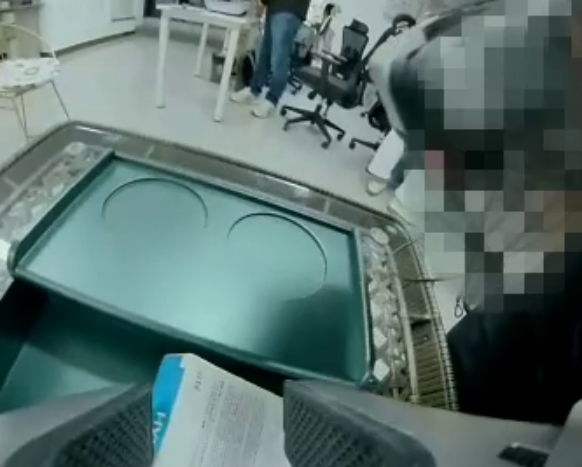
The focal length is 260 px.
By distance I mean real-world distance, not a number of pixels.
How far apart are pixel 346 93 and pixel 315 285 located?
2.070 m

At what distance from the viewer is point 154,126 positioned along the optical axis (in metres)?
1.595

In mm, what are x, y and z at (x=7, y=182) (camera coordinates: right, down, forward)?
(-345, -75, 208)

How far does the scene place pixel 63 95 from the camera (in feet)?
5.046

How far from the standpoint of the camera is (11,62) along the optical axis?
0.742 meters

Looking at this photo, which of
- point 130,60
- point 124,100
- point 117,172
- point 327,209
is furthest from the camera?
point 130,60

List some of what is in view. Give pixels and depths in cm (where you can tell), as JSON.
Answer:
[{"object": "small package", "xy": [219, 459]}, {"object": "teal container", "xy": [194, 250], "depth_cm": 17.1}]

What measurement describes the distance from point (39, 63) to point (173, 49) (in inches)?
114.87

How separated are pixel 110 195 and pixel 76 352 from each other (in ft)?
0.414

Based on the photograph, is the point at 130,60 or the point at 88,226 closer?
the point at 88,226

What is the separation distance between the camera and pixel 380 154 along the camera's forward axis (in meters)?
1.872

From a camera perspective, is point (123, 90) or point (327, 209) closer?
point (327, 209)

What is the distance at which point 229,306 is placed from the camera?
6.07 inches

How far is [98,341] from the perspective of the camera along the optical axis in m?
0.151

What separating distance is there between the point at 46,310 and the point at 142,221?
10.9cm

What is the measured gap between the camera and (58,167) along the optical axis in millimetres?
260

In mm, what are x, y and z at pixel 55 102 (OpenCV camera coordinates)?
(-1753, -1102, 1423)

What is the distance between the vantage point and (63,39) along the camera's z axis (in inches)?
82.65
